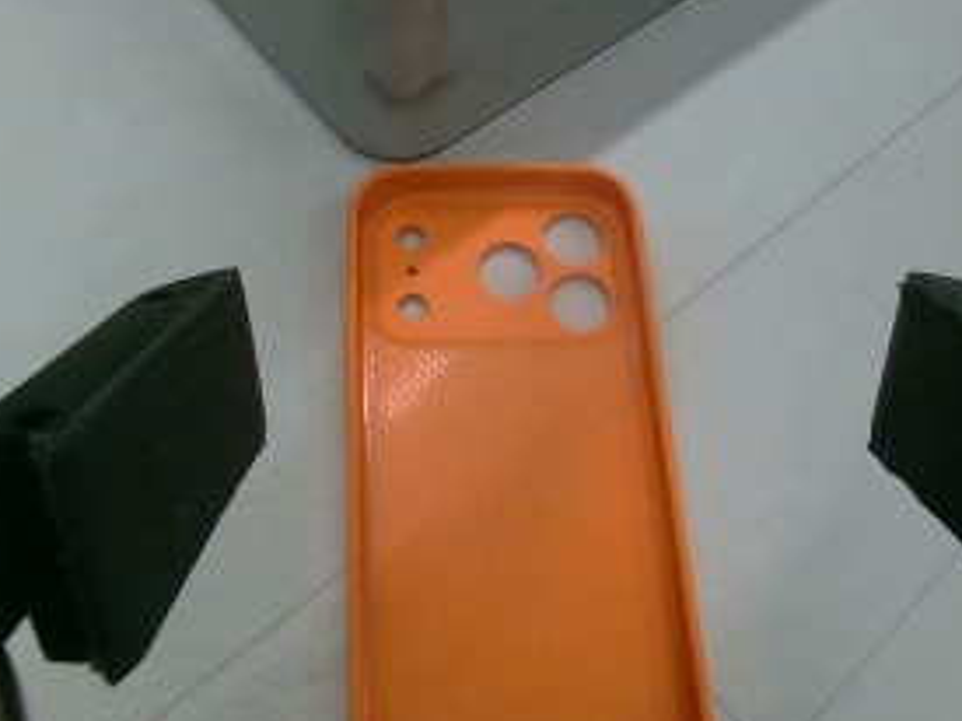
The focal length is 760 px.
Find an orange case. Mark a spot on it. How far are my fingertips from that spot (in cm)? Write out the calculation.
Where the fingertips would meet: at (551, 345), depth ≈ 10.8 cm
Orange case: at (529, 684), depth ≈ 16.5 cm
Ahead = object depth − fingertip depth = 16.5 − 10.8 = 5.7 cm
Right of the fingertips ≈ -0.2 cm
Down from the fingertips ≈ 7.1 cm
Total distance = √(ahead² + right² + down²) = √(5.7² + (-0.2)² + 7.1²) = 9.1 cm
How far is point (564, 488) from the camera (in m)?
0.18
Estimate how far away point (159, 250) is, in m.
0.19
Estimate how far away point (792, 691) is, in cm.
17.0
